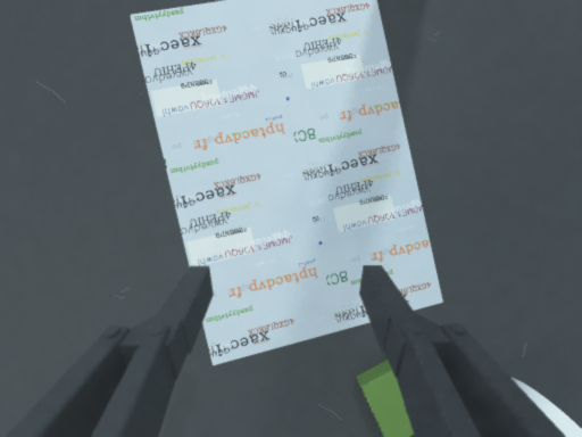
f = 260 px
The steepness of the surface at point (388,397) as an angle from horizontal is 0 deg.
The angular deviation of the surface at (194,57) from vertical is 90 deg.
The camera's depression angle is 85 deg.
